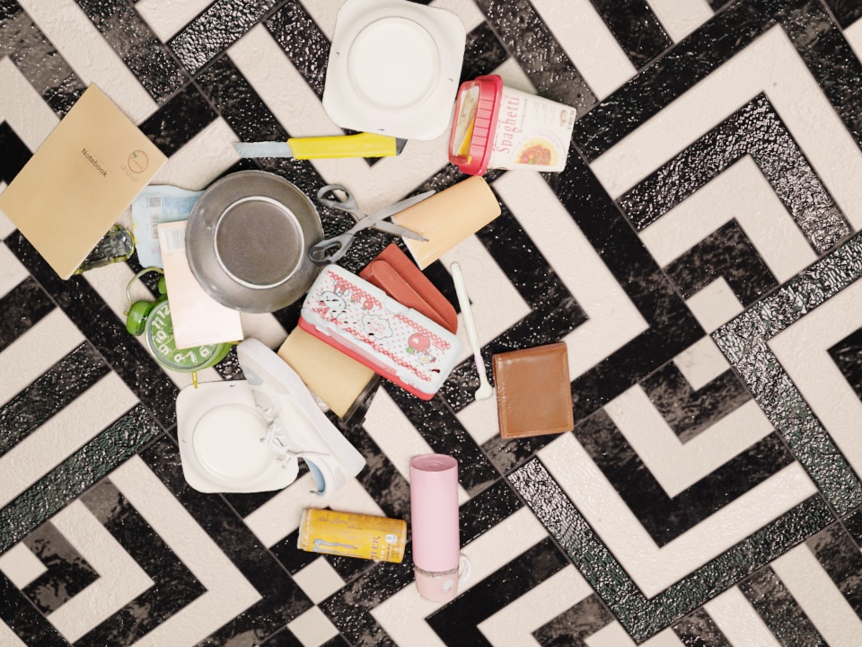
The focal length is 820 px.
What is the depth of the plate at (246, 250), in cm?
101.9
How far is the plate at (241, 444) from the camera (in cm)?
112.5
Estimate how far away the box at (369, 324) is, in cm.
103.4
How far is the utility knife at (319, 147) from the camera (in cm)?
104.2
